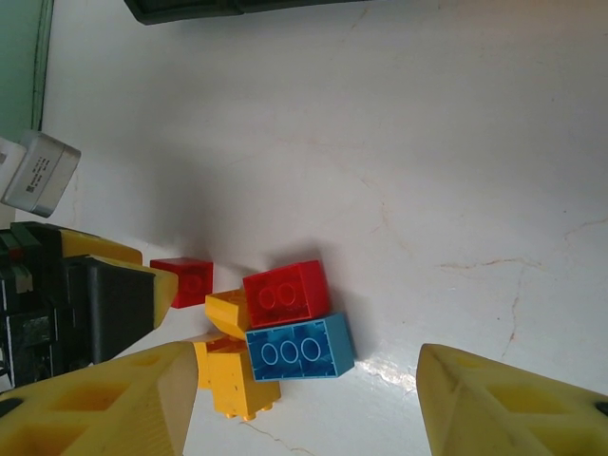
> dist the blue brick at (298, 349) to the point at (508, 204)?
13.3 cm
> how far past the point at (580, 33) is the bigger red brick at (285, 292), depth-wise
6.8 cm
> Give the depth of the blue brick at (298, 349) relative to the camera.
21.4 cm
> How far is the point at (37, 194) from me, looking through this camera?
20.1 cm
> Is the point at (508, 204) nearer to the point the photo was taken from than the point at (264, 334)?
yep
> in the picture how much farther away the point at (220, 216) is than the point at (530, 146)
12.1 cm
